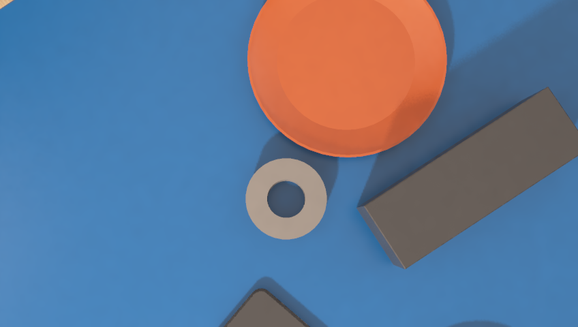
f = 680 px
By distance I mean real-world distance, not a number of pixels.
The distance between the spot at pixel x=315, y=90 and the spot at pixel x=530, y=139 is 7.2 inches.
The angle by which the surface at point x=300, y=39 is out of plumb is 90°.
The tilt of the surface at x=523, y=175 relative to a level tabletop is 0°.
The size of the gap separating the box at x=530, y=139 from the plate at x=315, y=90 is 1.0 inches.
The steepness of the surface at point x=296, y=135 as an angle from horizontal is 31°.
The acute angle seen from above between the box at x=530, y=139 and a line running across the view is 33°.
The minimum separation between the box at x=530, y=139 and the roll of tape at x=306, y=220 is 1.1 inches.
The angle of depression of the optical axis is 85°.
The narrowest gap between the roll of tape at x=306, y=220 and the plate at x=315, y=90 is 0.5 inches.
